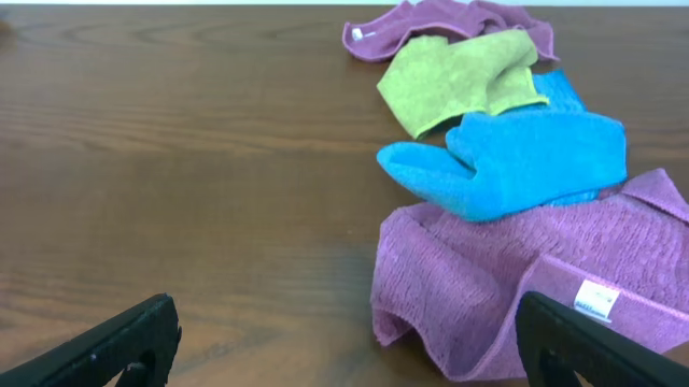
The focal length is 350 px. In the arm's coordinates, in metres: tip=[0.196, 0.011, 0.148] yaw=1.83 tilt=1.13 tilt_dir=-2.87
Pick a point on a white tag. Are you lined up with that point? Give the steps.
White tag: pixel (596, 297)
Where the gripper would land, going straight down: below the image
Offset right in the image ≈ 0.175 m
Offset up in the image ≈ 0.065 m
Image right, in the arm's axes = (cos(yaw), sin(yaw)) = (cos(1.83), sin(1.83)) = (-0.256, 0.967)
Image up, in the arm's axes = (-sin(yaw), cos(yaw)) = (-0.967, -0.256)
Move = offset right × image right + offset up × image up = 0.175 × (-0.256, 0.967) + 0.065 × (-0.967, -0.256) = (-0.108, 0.153) m
New position = tip + move = (0.196, 0.011) + (-0.108, 0.153) = (0.088, 0.164) m
Distance to move = √((-0.108)² + 0.153²) = 0.187 m
Lined up (within 0.02 m)? 0.187 ≥ 0.02, so no
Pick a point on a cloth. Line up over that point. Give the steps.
Cloth: pixel (458, 268)
Where the gripper would land, going straight down: below the image
Offset right in the image ≈ 0.081 m
Offset up in the image ≈ 0.087 m
Image right, in the arm's axes = (cos(yaw), sin(yaw)) = (cos(1.83), sin(1.83)) = (-0.256, 0.967)
Image up, in the arm's axes = (-sin(yaw), cos(yaw)) = (-0.967, -0.256)
Move = offset right × image right + offset up × image up = 0.081 × (-0.256, 0.967) + 0.087 × (-0.967, -0.256) = (-0.105, 0.056) m
New position = tip + move = (0.196, 0.011) + (-0.105, 0.056) = (0.091, 0.067) m
Distance to move = √((-0.105)² + 0.056²) = 0.119 m
Lined up before the move (within 0.02 m)? 0.119 ≥ 0.02, so no
